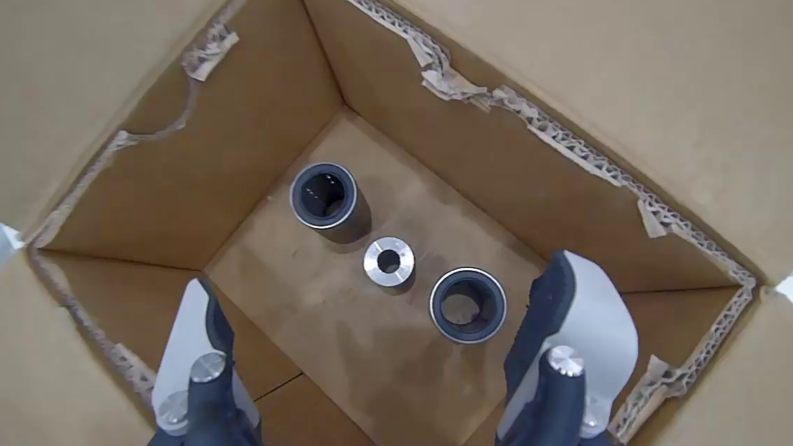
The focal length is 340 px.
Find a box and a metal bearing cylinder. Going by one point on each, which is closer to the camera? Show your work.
Box: at (630, 90), depth ≈ 13.4 cm
Metal bearing cylinder: at (327, 198), depth ≈ 27.9 cm
Compare the depths: 13.4 < 27.9
Answer: box
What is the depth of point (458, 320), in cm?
28.3
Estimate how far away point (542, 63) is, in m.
0.14
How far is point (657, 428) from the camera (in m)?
0.13
